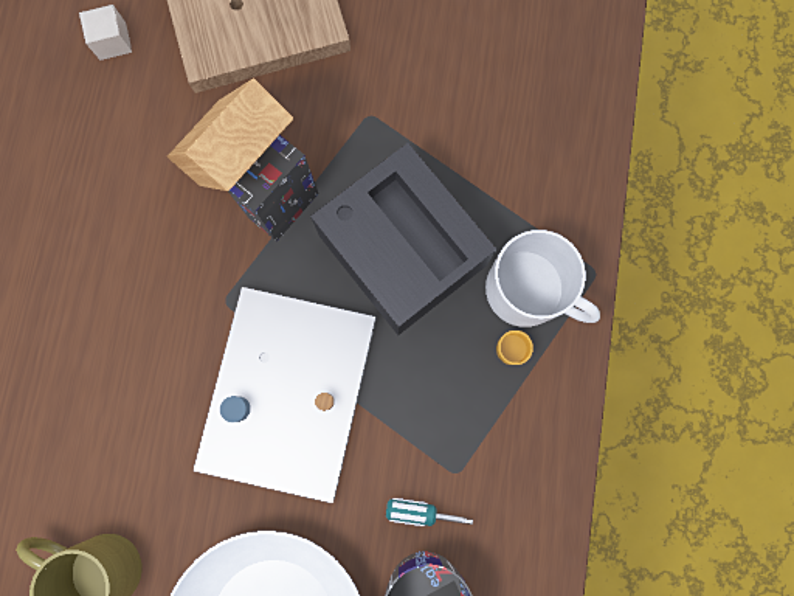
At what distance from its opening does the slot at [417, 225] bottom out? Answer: 1 in.
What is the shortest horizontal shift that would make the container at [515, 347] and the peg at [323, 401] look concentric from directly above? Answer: 8 in.
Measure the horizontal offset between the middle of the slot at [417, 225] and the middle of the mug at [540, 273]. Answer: 5 in.
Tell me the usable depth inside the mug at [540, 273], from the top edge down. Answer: 3 in.
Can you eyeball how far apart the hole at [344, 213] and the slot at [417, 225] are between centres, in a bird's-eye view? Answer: 3 in.
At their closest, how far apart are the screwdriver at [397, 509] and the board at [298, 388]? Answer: 2 in.
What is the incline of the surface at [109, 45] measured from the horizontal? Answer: 89 deg.
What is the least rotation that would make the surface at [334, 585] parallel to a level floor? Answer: 45 deg.
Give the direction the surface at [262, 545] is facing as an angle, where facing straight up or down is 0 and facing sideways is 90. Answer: 49 deg.
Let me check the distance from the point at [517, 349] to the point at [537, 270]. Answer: 3 in.
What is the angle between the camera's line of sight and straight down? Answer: 9 deg.
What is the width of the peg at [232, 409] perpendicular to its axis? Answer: 1 in.
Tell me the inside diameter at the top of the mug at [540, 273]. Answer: 3 in.
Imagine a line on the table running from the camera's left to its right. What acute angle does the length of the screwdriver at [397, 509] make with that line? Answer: 8 deg.
